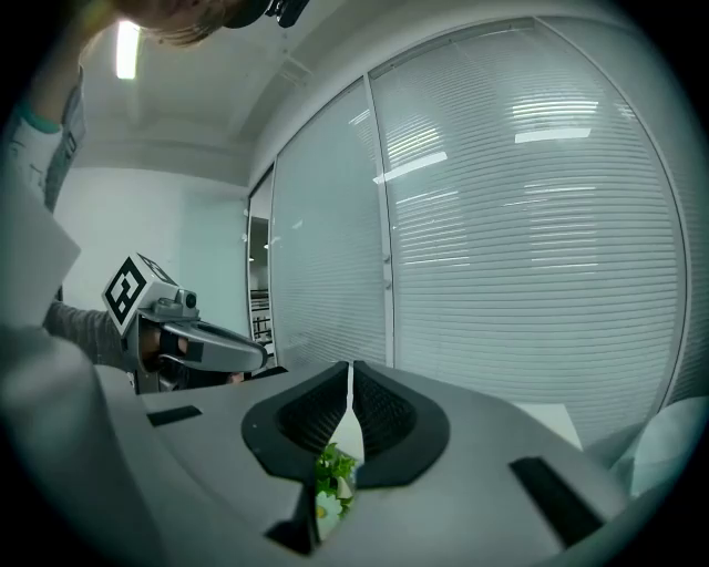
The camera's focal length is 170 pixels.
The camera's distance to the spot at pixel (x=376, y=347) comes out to 67 centimeters.
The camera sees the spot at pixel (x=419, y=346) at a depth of 57 centimeters.
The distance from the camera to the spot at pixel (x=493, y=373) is 39 centimeters.
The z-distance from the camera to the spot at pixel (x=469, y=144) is 41 centimeters.
